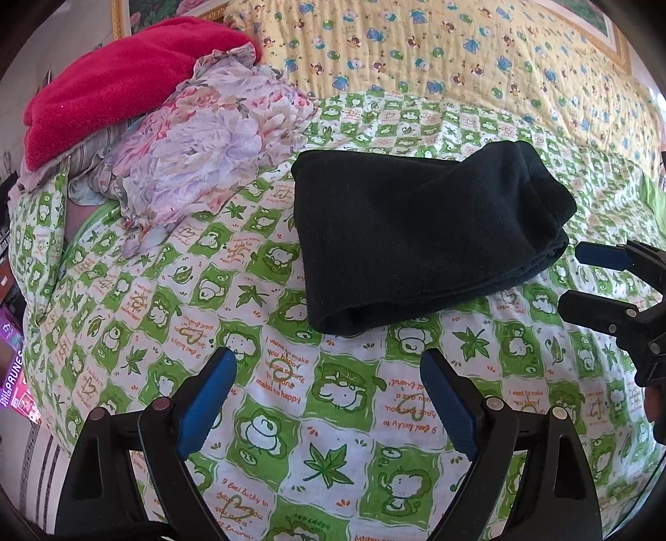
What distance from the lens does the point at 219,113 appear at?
31.7cm

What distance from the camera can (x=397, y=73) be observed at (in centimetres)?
38.9

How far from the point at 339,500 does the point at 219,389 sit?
8.1 centimetres

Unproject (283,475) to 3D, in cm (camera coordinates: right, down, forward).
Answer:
(-2.3, 10.0, 10.2)

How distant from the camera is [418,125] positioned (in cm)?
37.8

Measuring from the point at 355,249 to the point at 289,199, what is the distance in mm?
159

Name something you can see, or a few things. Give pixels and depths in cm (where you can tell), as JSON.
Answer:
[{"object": "black fleece pants", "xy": [421, 233], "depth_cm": 15.2}, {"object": "red plush blanket", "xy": [121, 88]}, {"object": "green-and-white cartoon-print bedsheet", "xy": [287, 420], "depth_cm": 12.5}]

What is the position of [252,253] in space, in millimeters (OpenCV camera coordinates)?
(-66, -23, 222)

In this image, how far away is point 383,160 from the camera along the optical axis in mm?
195

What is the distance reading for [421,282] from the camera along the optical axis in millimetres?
136

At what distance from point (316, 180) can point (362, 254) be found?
80mm

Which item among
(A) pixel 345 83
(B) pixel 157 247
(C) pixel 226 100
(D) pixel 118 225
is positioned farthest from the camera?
(A) pixel 345 83

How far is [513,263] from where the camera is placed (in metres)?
0.15

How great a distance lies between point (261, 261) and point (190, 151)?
0.705ft

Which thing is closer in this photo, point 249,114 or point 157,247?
point 157,247

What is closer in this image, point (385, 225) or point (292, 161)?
point (385, 225)

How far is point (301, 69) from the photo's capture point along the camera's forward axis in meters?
0.41

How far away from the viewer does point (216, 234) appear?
0.24 meters
